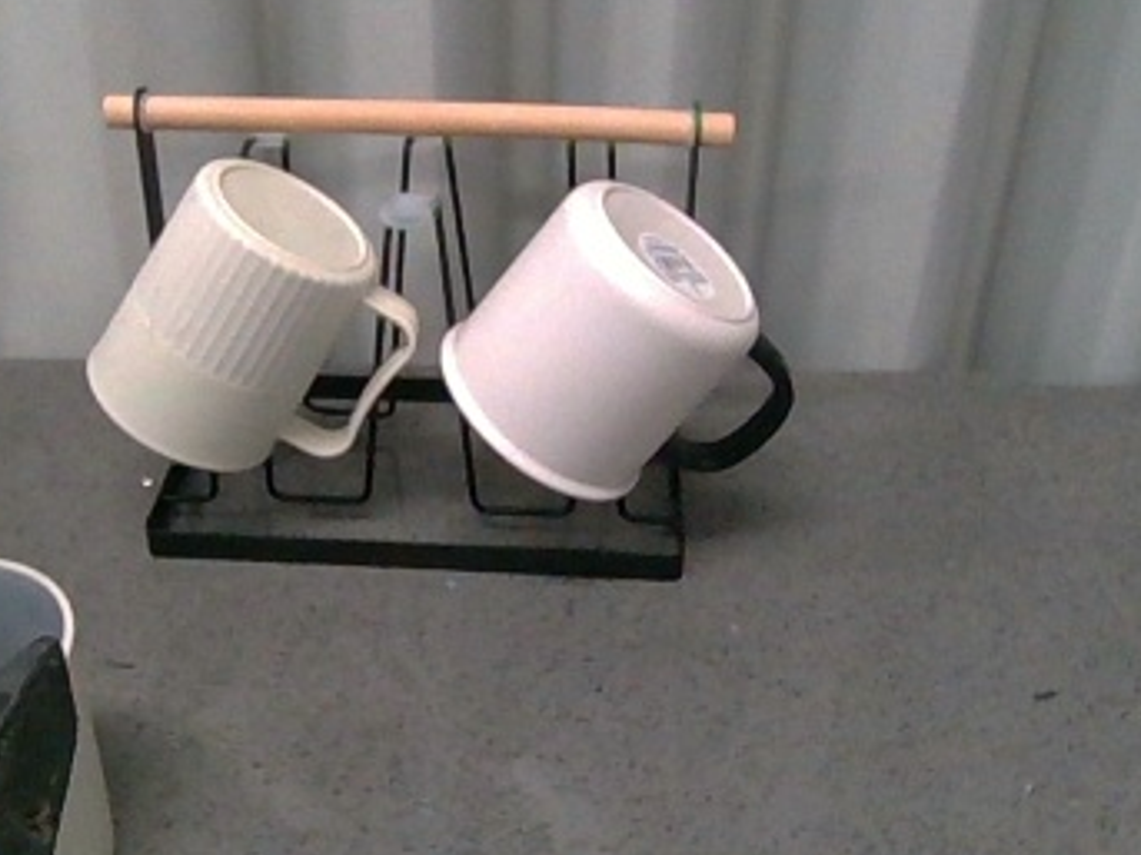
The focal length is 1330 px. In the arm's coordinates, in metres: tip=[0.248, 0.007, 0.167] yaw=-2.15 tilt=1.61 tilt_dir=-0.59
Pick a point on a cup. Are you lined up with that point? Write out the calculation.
Cup: at (257, 274)
Spot straight below the gripper: below the picture
Offset right in the picture: about -0.090 m
Offset up in the picture: about 0.356 m
Picture right, in the arm's axes = (cos(yaw), sin(yaw)) = (cos(-2.15), sin(-2.15)) = (-0.547, -0.837)
Picture up, in the arm's axes = (-sin(yaw), cos(yaw)) = (0.837, -0.547)
Move = offset right * picture right + offset up * picture up = -0.090 * (-0.547, -0.837) + 0.356 * (0.837, -0.547) = (0.347, -0.119) m
Target = tip + move = (0.248, 0.007) + (0.347, -0.119) = (0.595, -0.112) m
Distance to move = sqrt(0.347^2 + (-0.119)^2) = 0.367 m
Lined up (within 0.02 m)? 0.367 >= 0.02, so no
